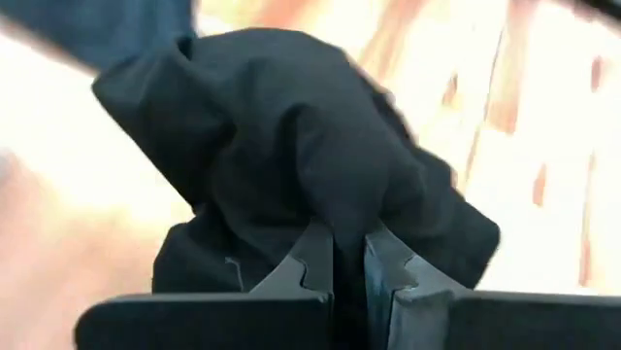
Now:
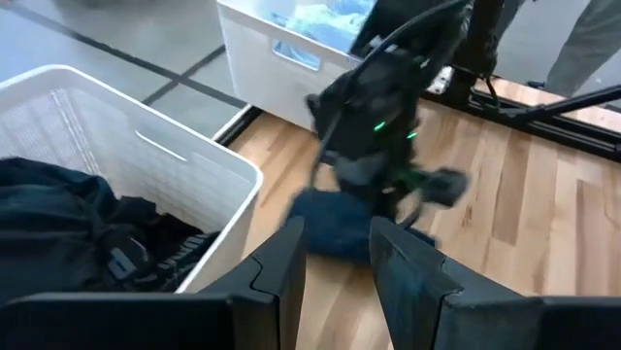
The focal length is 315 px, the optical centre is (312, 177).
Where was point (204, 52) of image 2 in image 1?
out of view
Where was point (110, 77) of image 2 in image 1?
out of view
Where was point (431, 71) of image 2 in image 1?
moved
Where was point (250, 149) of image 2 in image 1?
out of view
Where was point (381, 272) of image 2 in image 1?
on the gripper
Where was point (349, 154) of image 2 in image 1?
moved
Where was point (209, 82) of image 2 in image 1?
out of view
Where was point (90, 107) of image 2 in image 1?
out of view
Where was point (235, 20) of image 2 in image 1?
out of view
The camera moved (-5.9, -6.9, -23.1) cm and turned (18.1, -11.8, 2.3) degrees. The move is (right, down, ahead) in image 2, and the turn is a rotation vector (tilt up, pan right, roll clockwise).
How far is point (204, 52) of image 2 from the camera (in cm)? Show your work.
Match in image 1: out of view, so can't triangulate
Depth by eye ≈ 245.3 cm
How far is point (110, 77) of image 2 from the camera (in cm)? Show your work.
Match in image 1: out of view, so can't triangulate
Depth by eye ≈ 221.1 cm
